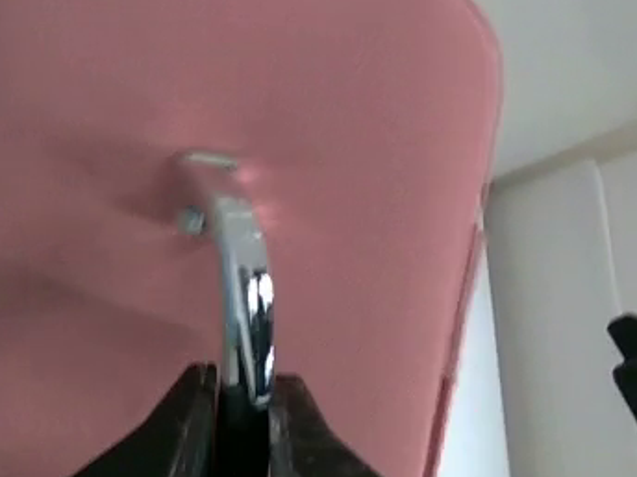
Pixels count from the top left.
Tell me if the surface at 167,228 is farther away than the surface at 610,152. Reply YES or NO. NO
How far from the camera would you say the surface at 510,165 is? In cm, please. Roughly is fine. Leave out the unit. 100
Seen from the camera, which is farther off, the surface at 563,317 or the surface at 426,244? surface at 563,317
For this image, determine the depth of the surface at 528,403. In cm, please. Roughly is fine. Leave out the unit. 90
What is the depth value of the surface at 52,461? In cm, please. Roughly is fine. Leave out the unit. 15
